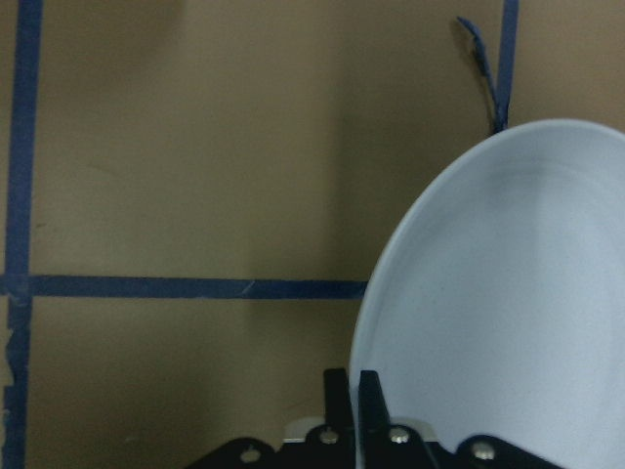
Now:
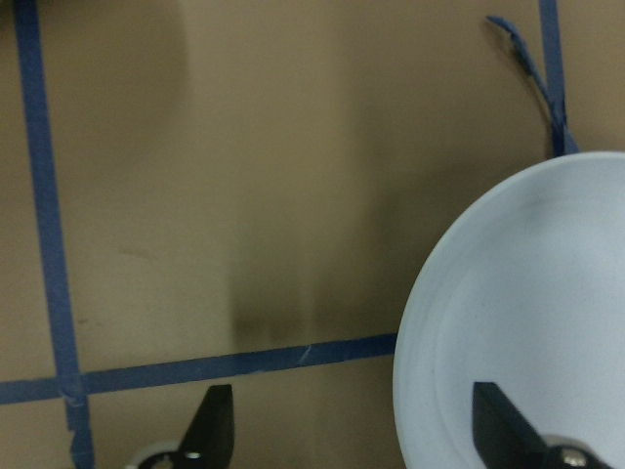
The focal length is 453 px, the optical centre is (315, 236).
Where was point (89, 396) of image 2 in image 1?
[34, 297]
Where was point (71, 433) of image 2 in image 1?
[10, 331]
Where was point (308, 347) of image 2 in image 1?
[251, 281]
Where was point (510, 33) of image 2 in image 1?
[474, 36]
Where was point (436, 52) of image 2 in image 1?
[406, 39]
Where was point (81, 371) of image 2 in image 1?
[30, 273]
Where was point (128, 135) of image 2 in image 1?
[112, 58]
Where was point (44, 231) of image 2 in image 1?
[16, 132]
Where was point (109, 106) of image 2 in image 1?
[99, 28]
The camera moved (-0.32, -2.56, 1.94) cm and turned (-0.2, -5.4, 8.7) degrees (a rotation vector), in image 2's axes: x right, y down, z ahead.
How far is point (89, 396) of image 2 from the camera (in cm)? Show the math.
In image 1: (34, 297)
Lens distortion: small
Without the rotation = (34, 297) rotated by (0.2, 5.4, -8.7) degrees = (101, 329)
Disparity in y = 329 - 396 = -67 px
Pixels from centre = 329 - 236 = 93 px
Depth = (focal length · move down - pixels from centre · move ahead) / disparity = (453 · (-2.56) - 93 · 1.94) / (-67) = (-1159.68 - 180.42) / (-67) = -1340.1 / (-67) = 20.0 cm
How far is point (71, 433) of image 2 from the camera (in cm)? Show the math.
In image 1: (10, 331)
Lens distortion: small
Without the rotation = (10, 331) rotated by (0.2, 5.4, -8.7) degrees = (85, 364)
Disparity in y = 364 - 433 = -69 px
Pixels from centre = 364 - 236 = 128 px
Depth = (focal length · move down - pixels from centre · move ahead) / disparity = (453 · (-2.56) - 128 · 1.94) / (-69) = (-1159.68 - 248.32) / (-69) = -1408 / (-69) = 20.4 cm
